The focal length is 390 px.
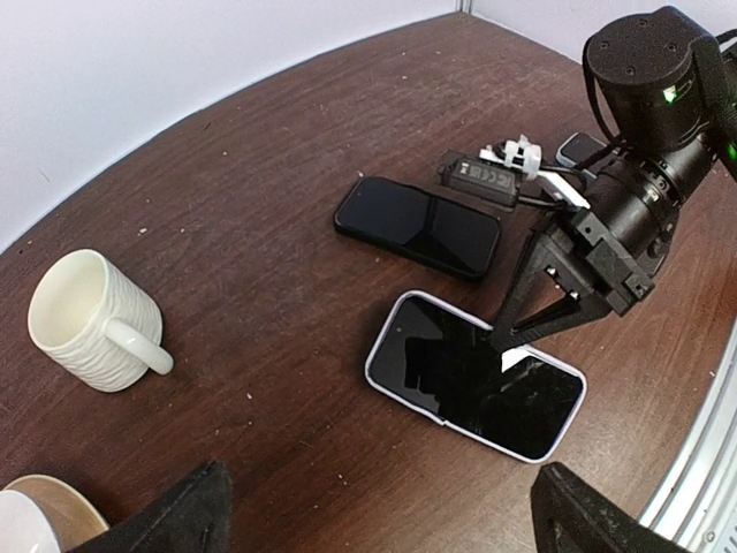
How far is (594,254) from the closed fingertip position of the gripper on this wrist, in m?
0.165

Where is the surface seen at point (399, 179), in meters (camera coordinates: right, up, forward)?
(0.022, 0.115, 0.398)

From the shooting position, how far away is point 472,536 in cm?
22.7

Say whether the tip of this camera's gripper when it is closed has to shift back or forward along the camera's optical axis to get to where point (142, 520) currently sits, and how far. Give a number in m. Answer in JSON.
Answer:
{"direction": "back", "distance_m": 0.034}

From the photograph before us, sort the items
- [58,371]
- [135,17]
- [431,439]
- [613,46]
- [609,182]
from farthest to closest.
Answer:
[135,17], [58,371], [431,439], [609,182], [613,46]

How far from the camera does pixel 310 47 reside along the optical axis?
56.9 cm

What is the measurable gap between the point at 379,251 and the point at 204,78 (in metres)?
0.410

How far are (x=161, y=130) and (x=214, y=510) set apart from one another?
56.1 cm

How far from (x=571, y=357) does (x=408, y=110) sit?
1.179 ft

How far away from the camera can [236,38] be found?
0.476m

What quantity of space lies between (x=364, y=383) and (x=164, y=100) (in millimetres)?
495

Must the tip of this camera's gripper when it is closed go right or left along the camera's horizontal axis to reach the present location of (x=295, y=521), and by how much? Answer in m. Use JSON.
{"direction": "left", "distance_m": 0.060}

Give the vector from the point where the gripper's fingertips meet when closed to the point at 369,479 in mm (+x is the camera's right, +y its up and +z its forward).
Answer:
(-8, -83, 158)

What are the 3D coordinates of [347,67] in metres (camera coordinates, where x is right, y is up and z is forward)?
(-0.049, 0.342, 0.535)

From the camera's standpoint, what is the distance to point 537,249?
0.713 ft

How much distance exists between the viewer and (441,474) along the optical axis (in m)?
0.252

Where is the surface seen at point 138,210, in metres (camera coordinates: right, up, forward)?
(-0.283, 0.092, 0.392)

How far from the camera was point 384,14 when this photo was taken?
61.1cm

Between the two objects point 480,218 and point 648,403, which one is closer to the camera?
point 648,403

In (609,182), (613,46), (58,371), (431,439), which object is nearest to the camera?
(613,46)

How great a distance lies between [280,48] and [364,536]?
2.150 ft

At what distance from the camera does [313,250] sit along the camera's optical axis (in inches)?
13.89

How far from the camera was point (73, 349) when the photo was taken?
0.220 meters

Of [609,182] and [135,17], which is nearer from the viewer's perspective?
[609,182]

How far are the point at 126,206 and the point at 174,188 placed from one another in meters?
0.069

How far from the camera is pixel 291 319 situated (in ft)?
1.042

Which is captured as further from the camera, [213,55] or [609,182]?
[213,55]
